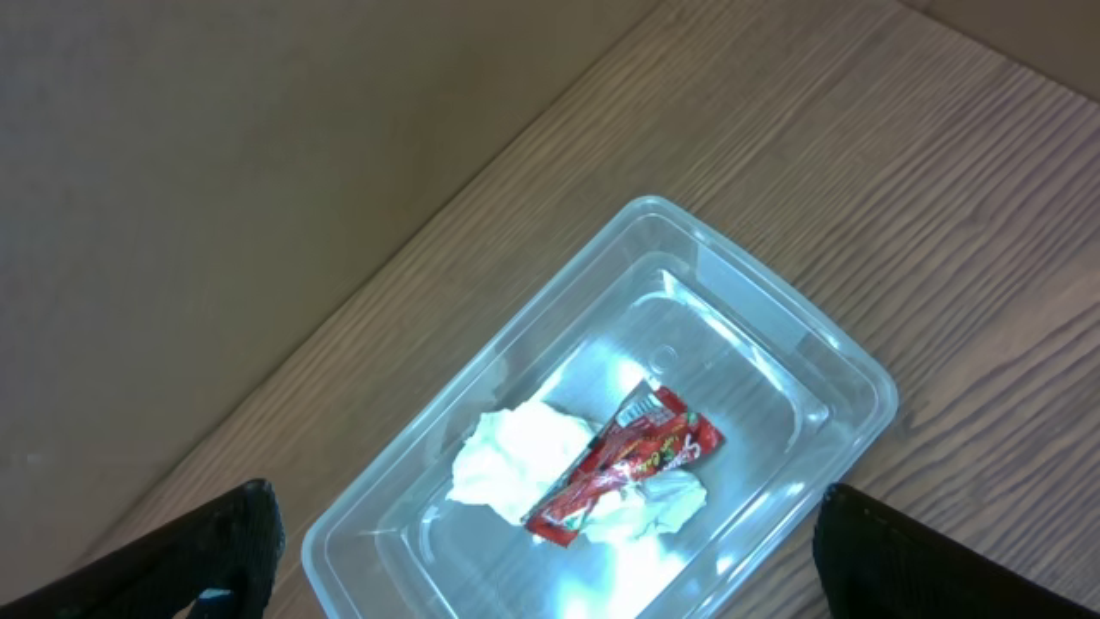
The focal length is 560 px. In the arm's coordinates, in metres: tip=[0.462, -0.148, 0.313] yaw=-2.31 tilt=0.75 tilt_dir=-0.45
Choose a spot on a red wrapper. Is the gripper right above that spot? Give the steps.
Red wrapper: pixel (655, 437)
Where the gripper would land: (660, 481)
Gap right in the image ≈ -0.002 m
Gap up in the image ≈ 0.027 m
Image right, in the arm's axes = (cos(yaw), sin(yaw)) = (cos(-2.31), sin(-2.31)) = (-0.674, -0.739)
Image up, in the arm's axes = (-sin(yaw), cos(yaw)) = (0.739, -0.674)
Move = gap right × image right + gap up × image up = -0.002 × (-0.674, -0.739) + 0.027 × (0.739, -0.674) = (0.021, -0.017) m
Goal = tip + move = (0.462, -0.148) + (0.021, -0.017) = (0.483, -0.165) m
Length of the move = √(0.021² + (-0.017)²) = 0.027 m
Lined up (within 0.02 m)? 0.027 ≥ 0.02, so no
